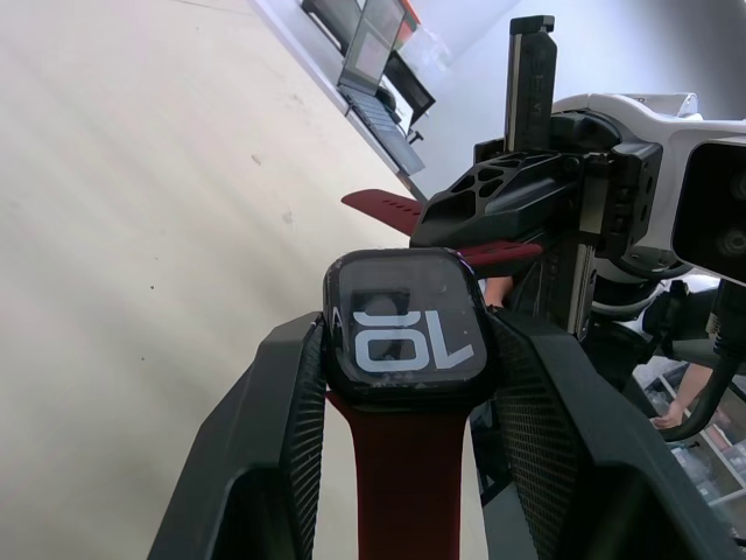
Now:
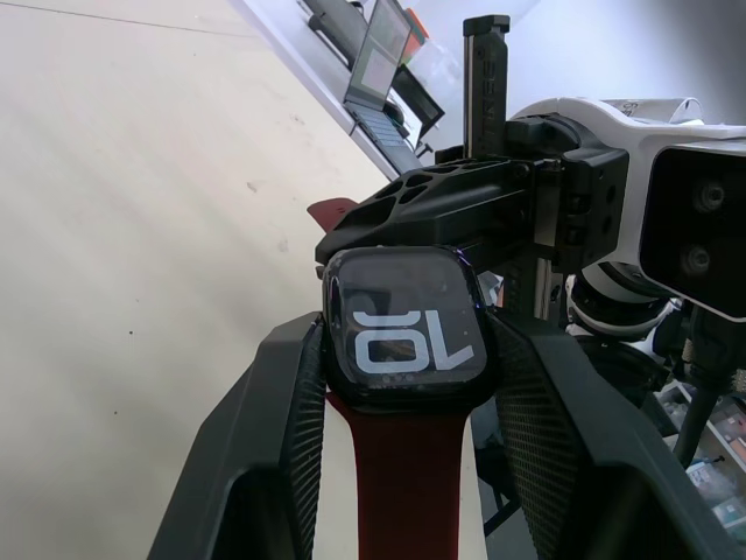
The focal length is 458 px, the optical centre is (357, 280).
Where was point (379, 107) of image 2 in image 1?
[372, 92]
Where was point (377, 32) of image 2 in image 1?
[372, 15]
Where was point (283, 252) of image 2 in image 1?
[288, 224]
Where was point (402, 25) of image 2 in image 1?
[397, 9]
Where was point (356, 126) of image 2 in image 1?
[349, 109]
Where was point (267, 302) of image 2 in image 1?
[275, 270]
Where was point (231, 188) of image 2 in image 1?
[237, 160]
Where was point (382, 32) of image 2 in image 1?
[377, 15]
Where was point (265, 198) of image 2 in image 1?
[269, 172]
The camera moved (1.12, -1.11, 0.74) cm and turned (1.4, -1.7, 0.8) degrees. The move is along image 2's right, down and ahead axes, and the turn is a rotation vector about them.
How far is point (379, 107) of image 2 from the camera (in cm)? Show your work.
Same point in image 1: (372, 92)
Lens distortion: small
Corrected for the turn = (372, 92) rotated by (-1.4, 1.7, -0.8) degrees = (383, 104)
Parallax in x = 383 - 379 = 4 px, too small to triangulate
Depth ≈ 118.1 cm
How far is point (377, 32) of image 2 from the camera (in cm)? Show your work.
Same point in image 1: (372, 15)
Lens distortion: small
Corrected for the turn = (372, 15) rotated by (-1.4, 1.7, -0.8) degrees = (382, 29)
Parallax in x = 382 - 377 = 5 px, too small to triangulate
Depth ≈ 98.6 cm
